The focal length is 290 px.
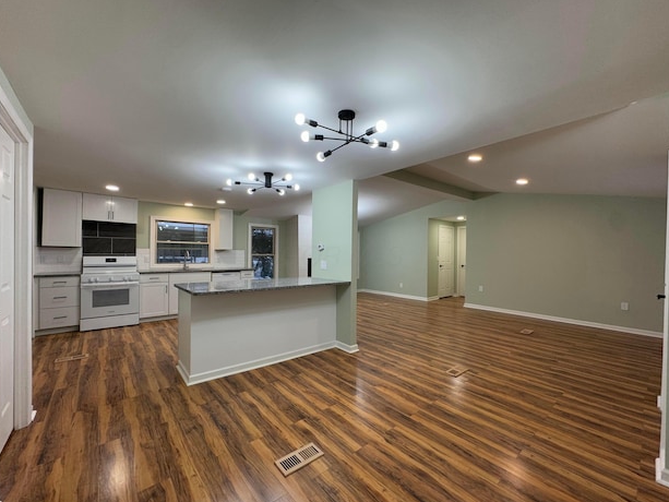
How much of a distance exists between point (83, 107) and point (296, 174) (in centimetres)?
211

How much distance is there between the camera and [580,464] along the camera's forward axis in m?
1.83

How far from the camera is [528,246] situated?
19.7ft

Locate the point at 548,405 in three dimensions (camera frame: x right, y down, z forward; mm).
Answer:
(1873, 1357, 2533)

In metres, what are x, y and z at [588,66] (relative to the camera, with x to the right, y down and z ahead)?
(1.33, -0.96, 1.54)

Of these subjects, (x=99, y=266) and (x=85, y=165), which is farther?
(x=99, y=266)

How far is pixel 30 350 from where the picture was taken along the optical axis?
2.16 meters

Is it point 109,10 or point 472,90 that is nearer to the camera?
point 109,10

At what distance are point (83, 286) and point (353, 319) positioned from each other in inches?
171

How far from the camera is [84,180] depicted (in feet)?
13.4

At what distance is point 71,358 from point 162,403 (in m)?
1.98

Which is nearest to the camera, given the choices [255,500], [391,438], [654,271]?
[255,500]

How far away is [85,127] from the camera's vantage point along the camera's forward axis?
2349 mm

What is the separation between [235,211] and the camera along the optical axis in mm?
6845

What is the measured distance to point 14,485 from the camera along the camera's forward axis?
5.21ft

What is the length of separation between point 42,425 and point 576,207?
776 cm

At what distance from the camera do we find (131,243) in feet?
17.9

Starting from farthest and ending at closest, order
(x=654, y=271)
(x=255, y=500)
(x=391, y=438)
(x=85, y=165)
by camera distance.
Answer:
(x=654, y=271), (x=85, y=165), (x=391, y=438), (x=255, y=500)

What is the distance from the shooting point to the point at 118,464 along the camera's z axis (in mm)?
1771

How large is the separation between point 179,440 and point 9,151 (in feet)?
7.50

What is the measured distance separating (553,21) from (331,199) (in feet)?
10.4

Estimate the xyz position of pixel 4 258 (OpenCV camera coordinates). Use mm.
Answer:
(-2179, 49, 1901)

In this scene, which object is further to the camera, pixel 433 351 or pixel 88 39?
pixel 433 351
